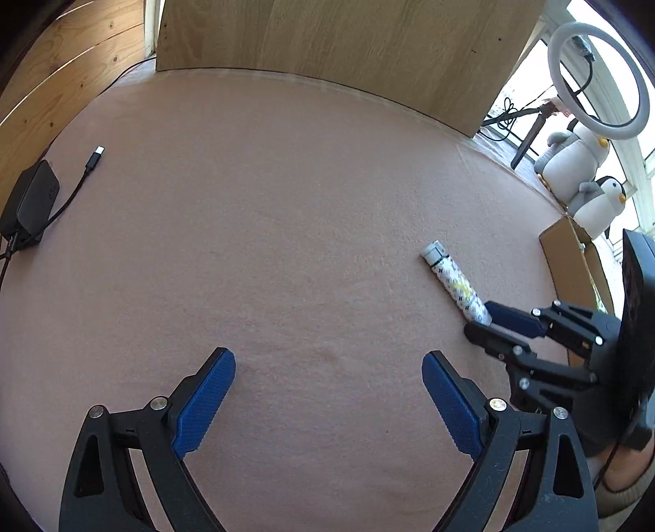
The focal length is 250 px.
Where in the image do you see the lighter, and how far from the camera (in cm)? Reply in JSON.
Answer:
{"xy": [455, 285], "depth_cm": 16.6}

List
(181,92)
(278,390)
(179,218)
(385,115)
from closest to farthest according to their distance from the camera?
(278,390)
(179,218)
(181,92)
(385,115)

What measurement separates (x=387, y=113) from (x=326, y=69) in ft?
0.34

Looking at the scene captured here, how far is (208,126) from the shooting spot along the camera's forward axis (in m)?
0.18

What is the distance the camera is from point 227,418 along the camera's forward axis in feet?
0.33

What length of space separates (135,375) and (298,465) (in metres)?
0.09

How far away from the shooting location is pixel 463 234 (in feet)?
0.67

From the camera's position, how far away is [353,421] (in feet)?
0.38

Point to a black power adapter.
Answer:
(29, 205)

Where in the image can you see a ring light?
(598, 82)

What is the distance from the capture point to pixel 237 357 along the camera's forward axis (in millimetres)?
115

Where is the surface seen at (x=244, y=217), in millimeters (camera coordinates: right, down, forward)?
(-53, -39, 150)

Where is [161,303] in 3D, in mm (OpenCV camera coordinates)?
(-90, 13, 114)

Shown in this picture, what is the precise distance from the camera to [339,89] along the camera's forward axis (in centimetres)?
27.6

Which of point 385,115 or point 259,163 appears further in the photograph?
point 385,115

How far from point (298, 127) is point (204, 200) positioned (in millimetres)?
123

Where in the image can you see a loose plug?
(98, 152)

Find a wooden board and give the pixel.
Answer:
[328,41]

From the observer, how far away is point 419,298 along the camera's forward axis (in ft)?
0.52

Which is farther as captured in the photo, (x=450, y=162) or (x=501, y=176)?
(x=501, y=176)

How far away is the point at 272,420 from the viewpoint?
0.11 meters

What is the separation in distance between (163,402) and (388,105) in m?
0.40
